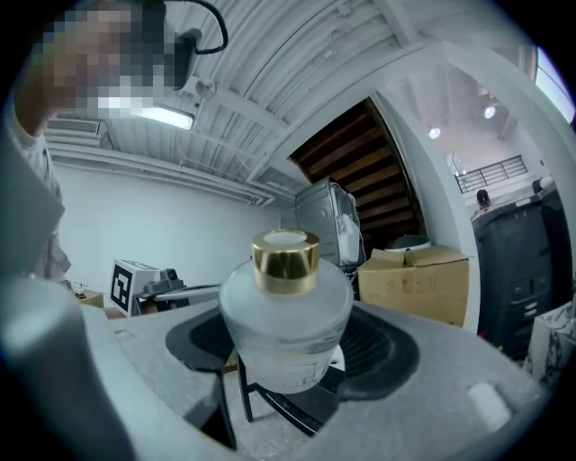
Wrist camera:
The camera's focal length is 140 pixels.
### I'd like the distance from the camera to pixel x=237, y=112.
(a) 1.35 meters (b) 2.46 meters
(a) 1.35 meters

### depth from camera for pixel x=376, y=215
(a) 1.47 meters (b) 2.30 meters (c) 3.61 meters
(b) 2.30 meters

### Please identify which of pixel x=247, y=121 and pixel x=219, y=278 is nearest the camera.
(a) pixel x=219, y=278 (b) pixel x=247, y=121
(b) pixel x=247, y=121

### Can you measure pixel x=196, y=138 to pixel x=247, y=121?
(a) 0.86 meters (b) 2.91 meters (c) 1.58 meters
(a) 0.86 meters

### Give me the depth of pixel x=220, y=234.
(a) 2.33 meters (b) 0.99 meters (c) 1.52 meters (d) 0.65 meters
(a) 2.33 meters

### Which is at less depth: pixel x=302, y=327 or pixel x=196, y=138?
(a) pixel x=302, y=327 (b) pixel x=196, y=138
(a) pixel x=302, y=327

